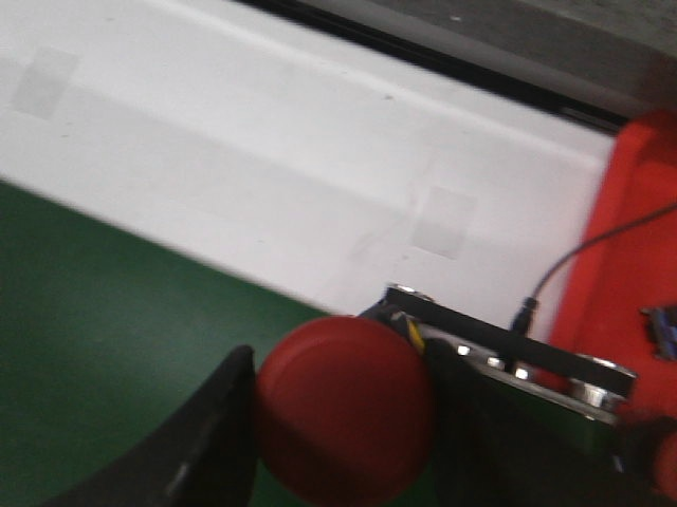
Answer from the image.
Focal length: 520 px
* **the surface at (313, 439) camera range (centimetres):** 9.4
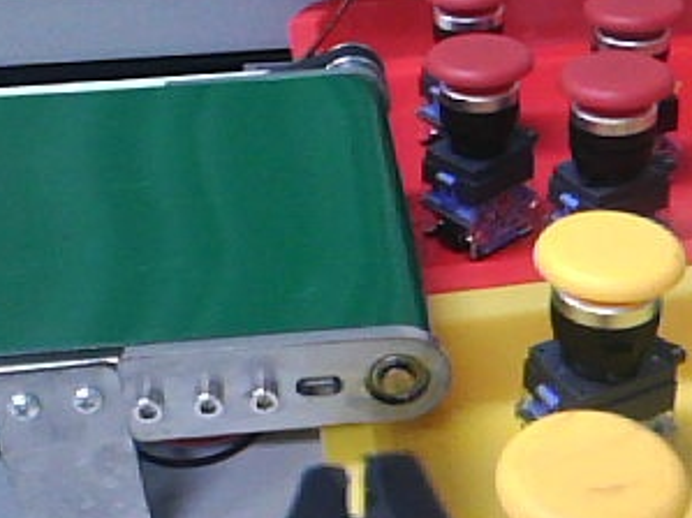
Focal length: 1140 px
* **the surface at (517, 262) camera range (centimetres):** 42.2
